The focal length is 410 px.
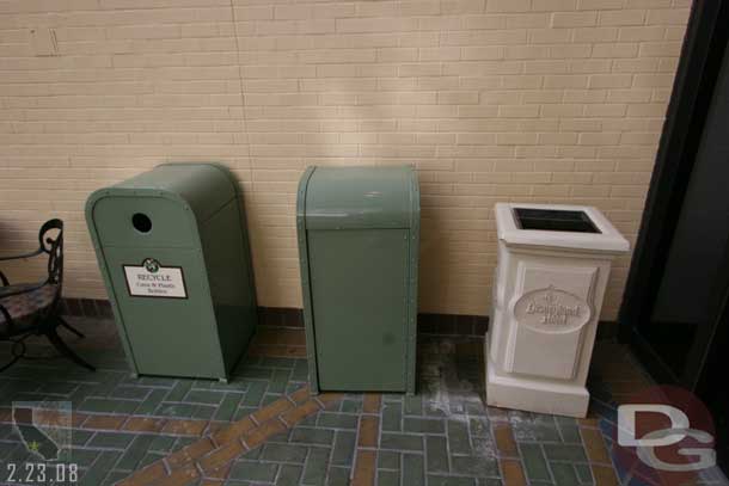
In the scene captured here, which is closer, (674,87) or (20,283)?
(674,87)

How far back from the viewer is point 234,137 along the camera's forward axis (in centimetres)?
297

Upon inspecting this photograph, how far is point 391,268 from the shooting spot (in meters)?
2.37

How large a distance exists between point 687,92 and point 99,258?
3758 mm

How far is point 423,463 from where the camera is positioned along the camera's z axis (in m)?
2.21

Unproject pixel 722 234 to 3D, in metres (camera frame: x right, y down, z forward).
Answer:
(2.33, -0.05, 2.65)

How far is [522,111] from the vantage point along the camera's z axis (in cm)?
271

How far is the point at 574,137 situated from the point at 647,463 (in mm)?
1969

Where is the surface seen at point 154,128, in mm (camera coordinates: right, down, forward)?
(-1548, -847, 3006)

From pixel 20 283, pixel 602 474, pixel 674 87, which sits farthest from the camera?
pixel 20 283

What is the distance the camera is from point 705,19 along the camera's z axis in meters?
2.33

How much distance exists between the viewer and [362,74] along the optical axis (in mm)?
2719

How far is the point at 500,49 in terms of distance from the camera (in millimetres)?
2586

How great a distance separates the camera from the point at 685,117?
8.28 feet

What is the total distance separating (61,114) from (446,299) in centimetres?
326

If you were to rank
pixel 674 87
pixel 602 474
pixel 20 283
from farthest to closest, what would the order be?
1. pixel 20 283
2. pixel 674 87
3. pixel 602 474

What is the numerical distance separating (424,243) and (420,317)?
0.65m

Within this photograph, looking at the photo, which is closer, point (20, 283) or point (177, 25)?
point (177, 25)

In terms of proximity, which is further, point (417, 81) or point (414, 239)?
point (417, 81)

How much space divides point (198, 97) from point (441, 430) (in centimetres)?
274

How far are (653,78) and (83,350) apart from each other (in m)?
4.50

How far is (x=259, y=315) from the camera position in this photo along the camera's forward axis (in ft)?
11.4

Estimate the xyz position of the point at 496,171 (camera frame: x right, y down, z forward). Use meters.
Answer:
(0.93, -0.50, 2.86)
